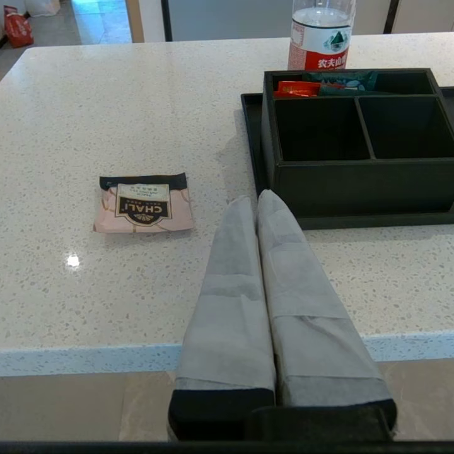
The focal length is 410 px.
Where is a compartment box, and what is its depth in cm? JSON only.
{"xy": [366, 155], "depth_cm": 35.2}
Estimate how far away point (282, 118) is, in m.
0.395
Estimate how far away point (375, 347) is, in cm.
30.8
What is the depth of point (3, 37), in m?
3.076
